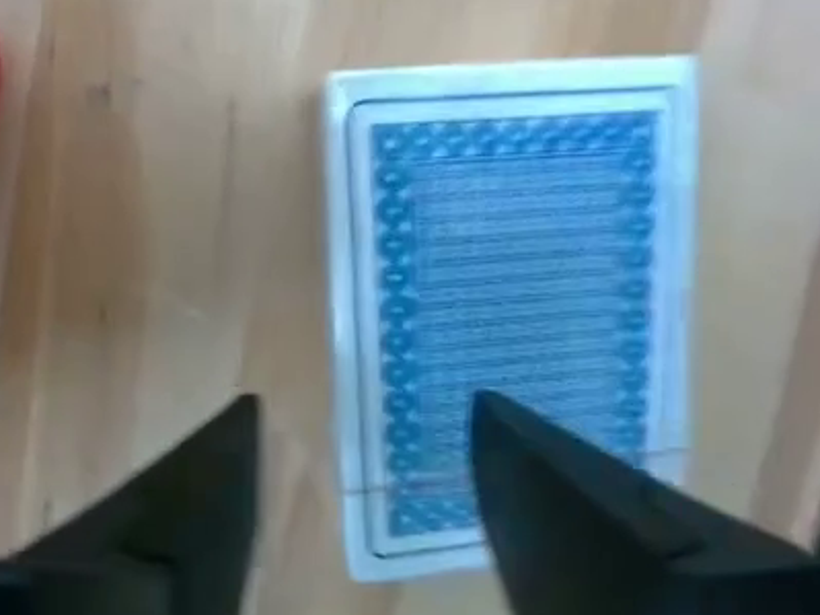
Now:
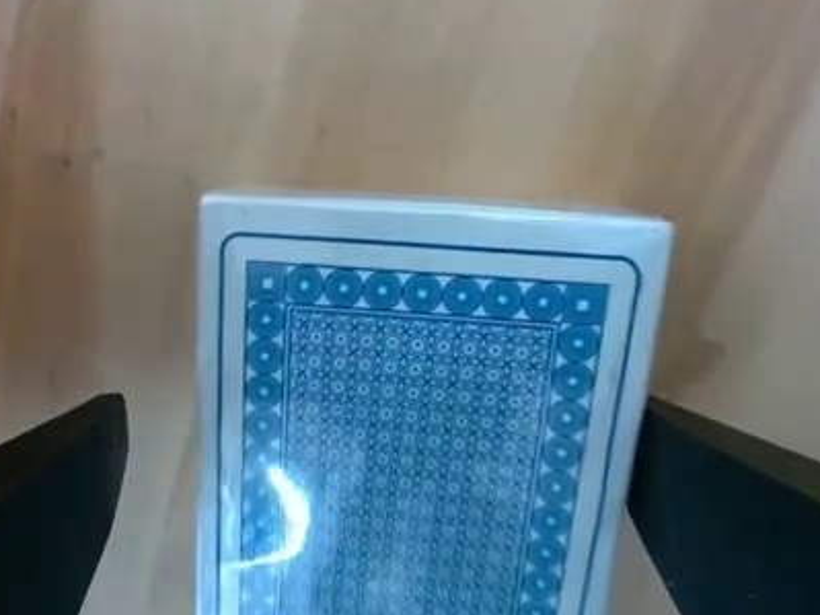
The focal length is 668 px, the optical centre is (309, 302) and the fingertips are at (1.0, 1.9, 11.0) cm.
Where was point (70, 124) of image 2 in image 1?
[110, 55]
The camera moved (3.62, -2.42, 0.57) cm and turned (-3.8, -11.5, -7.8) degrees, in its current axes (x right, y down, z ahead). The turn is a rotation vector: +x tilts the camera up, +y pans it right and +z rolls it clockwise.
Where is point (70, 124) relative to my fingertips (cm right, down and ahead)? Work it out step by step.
Match in image 1: (110, 55)
Lens distortion: small
With the camera's turn undone = (110, 55) rotated by (3.8, 11.5, 7.8) degrees = (283, -3)
Shift in x = 283 − 70 = 213 px
Pixels from centre = 283 − 309 = -26 px
Depth = (focal length × move right − pixels from centre × move ahead) ÷ shift = (668 × 3.62 − (-26) × 0.57) ÷ 213 = (2418.16 − (-14.82)) ÷ 213 = 2432.98 ÷ 213 = 11.4 cm
Right of the camera = (x − centre x) × depth ÷ focal length = (70 − 309) × 11.4 ÷ 668 = -4.1 cm
Down from the camera = (y − centre y) × depth ÷ focal length = (124 − 302) × 11.4 ÷ 668 = -3.0 cm
From the fingertips = (right, down, depth) − fingertips = (-4.1, -3.0, 11.4) − (1.0, 1.9, 11.0) = (-5.1, -4.9, 0.4) cm
Between the fingers? no
